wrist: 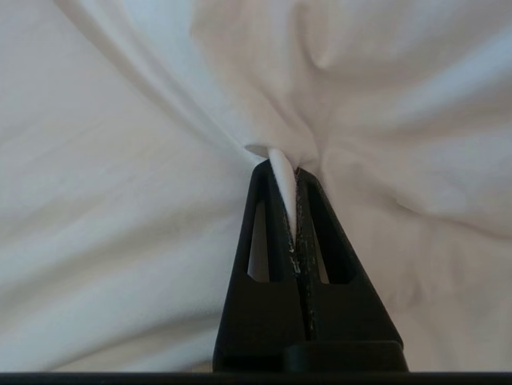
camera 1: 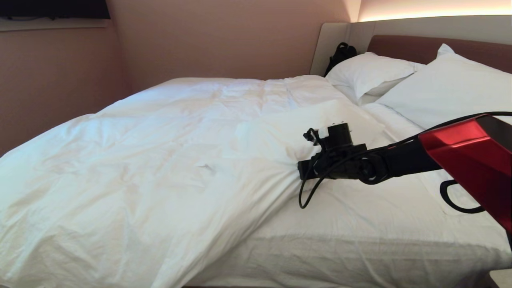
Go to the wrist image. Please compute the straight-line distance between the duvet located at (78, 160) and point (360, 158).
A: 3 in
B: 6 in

B: 6 in

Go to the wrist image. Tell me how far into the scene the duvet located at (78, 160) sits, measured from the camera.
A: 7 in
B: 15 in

A: 7 in

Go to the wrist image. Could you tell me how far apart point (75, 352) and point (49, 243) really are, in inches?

2 in

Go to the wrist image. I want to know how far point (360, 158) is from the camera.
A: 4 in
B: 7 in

B: 7 in

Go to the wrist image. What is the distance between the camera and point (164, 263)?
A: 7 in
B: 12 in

A: 7 in

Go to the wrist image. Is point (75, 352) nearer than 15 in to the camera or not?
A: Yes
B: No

A: Yes

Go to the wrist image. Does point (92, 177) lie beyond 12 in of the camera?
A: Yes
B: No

B: No

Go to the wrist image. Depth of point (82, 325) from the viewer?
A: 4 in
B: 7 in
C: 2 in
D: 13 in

B: 7 in

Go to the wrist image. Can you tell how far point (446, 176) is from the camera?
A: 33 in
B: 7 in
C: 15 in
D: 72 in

B: 7 in

